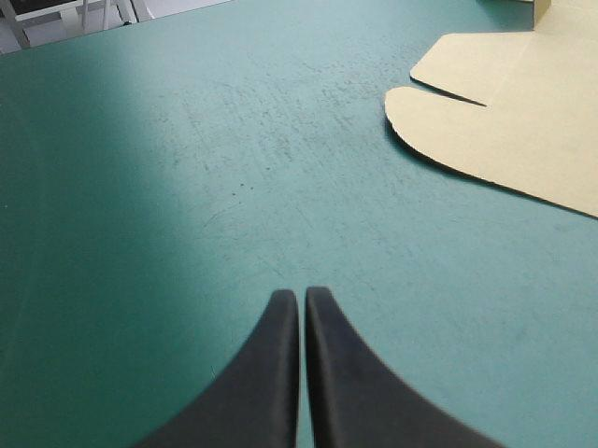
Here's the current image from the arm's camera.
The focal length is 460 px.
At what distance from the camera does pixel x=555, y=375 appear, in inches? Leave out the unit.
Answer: 10.6
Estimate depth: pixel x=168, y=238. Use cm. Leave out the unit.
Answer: 37.4
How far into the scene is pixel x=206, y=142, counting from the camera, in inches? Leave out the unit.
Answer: 18.3
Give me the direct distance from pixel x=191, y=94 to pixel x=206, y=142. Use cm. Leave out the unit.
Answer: 10.1
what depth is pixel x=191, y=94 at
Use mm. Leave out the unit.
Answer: 537
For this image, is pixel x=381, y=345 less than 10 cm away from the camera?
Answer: No
